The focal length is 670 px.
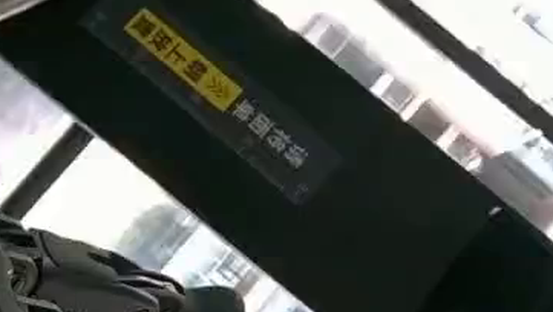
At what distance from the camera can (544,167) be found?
2639 millimetres

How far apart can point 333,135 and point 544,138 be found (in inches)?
94.70

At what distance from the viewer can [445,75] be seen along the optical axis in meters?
2.727

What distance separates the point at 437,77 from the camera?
8.949 ft

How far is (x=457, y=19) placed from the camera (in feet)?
9.006

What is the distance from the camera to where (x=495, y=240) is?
481 mm

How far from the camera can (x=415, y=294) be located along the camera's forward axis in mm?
469

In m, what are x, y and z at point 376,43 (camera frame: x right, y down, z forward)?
(0.412, -0.459, 2.762)

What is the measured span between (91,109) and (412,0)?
2.463m

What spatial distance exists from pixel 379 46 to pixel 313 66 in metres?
2.323

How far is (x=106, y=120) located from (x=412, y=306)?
0.258 m

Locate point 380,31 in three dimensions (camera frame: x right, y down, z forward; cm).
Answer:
(43.2, -51.0, 277.0)

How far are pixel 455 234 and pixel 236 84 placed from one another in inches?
7.68

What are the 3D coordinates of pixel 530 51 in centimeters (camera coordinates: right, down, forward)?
(103.8, -42.6, 270.9)

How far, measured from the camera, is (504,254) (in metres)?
0.479

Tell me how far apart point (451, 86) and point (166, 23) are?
7.752ft

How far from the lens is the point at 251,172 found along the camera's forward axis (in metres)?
0.482

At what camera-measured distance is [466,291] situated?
0.471m
